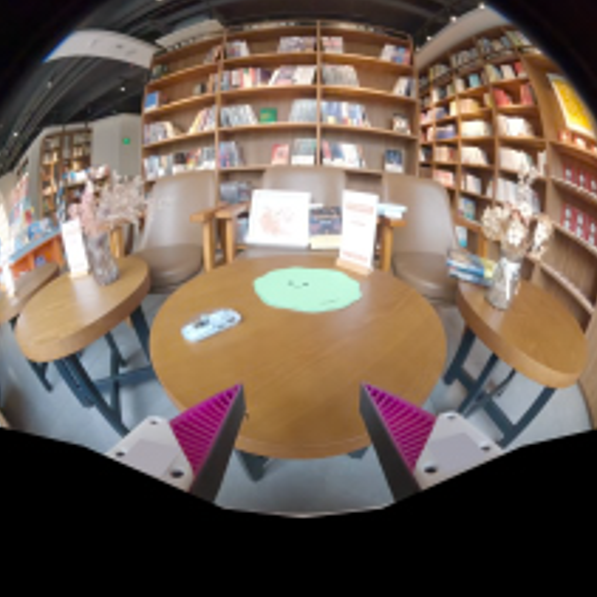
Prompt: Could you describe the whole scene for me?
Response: Round wooden tables with dark legs stand in front of padded chairs and tall shelves full of books. The middle table holds a flat green mat, a small pale patterned object and some upright signs, while vases of dried flowers sit on the side tables. Two gripper fingers with magenta ribbed pads reach in from the bottom.

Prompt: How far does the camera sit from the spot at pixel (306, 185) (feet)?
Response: 3.9 feet.

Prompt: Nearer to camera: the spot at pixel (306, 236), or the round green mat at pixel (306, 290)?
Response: The round green mat at pixel (306, 290).

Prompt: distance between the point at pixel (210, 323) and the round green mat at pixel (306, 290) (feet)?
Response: 0.8 feet.

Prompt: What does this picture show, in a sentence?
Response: It shows a gripper facing a round wooden table in a book-lined seating area that looks like a bookshop or library.

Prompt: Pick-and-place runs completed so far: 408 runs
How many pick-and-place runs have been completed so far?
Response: 408 runs

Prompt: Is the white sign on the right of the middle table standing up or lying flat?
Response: Standing upright

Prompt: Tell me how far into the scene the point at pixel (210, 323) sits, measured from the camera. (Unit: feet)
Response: 1.4 feet.

